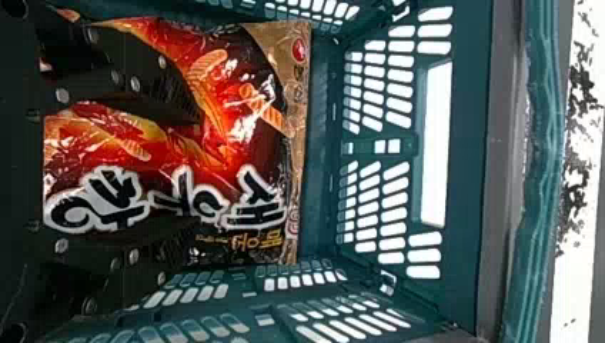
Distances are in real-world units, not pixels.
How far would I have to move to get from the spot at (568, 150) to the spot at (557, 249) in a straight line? 0.56 metres
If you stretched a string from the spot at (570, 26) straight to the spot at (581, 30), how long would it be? 0.12 metres
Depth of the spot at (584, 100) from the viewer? 1.78 metres
